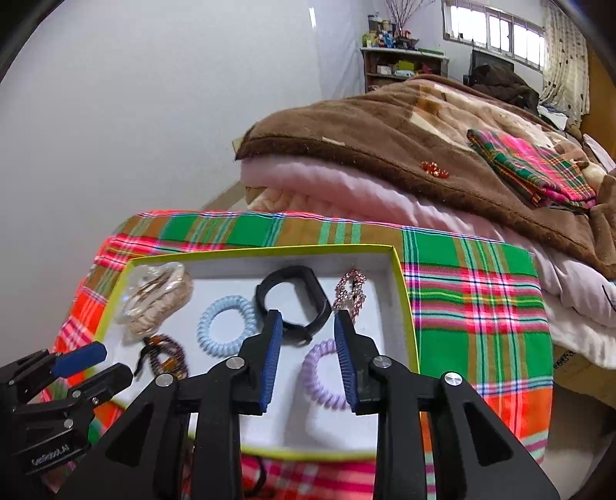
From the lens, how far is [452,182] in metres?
0.320

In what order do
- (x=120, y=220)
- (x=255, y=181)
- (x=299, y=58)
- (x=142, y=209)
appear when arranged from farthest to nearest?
(x=299, y=58) > (x=142, y=209) > (x=120, y=220) > (x=255, y=181)

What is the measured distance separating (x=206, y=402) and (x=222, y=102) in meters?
1.158

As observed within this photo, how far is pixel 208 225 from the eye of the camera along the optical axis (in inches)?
10.90

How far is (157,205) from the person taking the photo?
2.761ft

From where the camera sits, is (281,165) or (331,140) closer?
(331,140)

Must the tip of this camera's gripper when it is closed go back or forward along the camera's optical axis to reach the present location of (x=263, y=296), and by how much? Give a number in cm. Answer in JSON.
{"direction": "forward", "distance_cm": 6.2}

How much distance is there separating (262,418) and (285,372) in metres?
0.040

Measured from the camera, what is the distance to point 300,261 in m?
0.201

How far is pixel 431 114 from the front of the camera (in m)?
0.493

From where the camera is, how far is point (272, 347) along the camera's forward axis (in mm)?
94

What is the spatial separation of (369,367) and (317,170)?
332 mm

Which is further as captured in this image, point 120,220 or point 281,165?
point 120,220

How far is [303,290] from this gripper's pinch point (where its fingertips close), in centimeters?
7.2

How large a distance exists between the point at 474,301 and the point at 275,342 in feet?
0.576

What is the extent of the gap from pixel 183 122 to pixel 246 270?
0.917m

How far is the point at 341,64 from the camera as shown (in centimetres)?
133.7

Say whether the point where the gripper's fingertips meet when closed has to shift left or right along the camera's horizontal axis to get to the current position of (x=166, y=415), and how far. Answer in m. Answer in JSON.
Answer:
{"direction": "left", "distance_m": 0.043}

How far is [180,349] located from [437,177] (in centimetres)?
41.8

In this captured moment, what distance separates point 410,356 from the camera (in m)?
0.130

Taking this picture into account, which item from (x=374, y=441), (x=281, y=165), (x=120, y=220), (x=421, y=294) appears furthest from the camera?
(x=120, y=220)

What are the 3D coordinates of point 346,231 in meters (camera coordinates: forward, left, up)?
(0.236, -0.040, 0.027)

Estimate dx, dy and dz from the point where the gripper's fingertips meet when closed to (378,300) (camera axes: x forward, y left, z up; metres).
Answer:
(0.056, -0.057, 0.002)

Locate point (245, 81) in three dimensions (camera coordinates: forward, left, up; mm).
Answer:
(888, 297, 860)

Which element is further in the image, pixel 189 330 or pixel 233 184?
pixel 233 184

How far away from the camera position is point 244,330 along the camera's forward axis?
7.20 inches

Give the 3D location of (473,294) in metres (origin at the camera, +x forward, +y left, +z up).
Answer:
(0.172, -0.149, -0.033)
